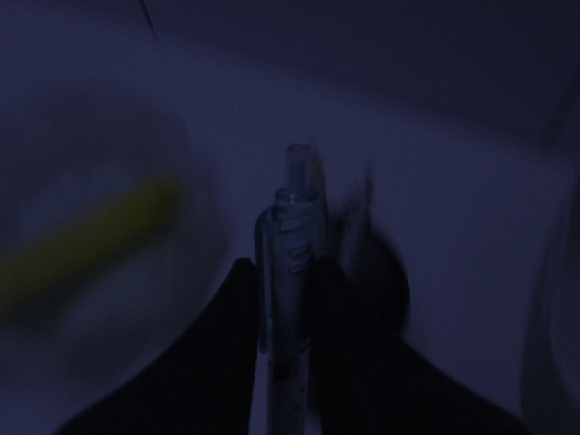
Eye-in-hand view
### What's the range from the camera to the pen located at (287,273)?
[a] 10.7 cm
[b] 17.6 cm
[a] 10.7 cm

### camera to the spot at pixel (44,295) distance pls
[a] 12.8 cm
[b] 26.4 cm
[b] 26.4 cm

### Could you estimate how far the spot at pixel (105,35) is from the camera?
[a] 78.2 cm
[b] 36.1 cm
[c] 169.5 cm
[b] 36.1 cm

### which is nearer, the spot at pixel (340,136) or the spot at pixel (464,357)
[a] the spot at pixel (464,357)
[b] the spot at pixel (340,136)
[a] the spot at pixel (464,357)

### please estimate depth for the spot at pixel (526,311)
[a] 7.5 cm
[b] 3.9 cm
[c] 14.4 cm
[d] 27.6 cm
[d] 27.6 cm

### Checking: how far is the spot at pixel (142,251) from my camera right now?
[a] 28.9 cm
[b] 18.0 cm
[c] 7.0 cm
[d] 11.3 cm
[a] 28.9 cm

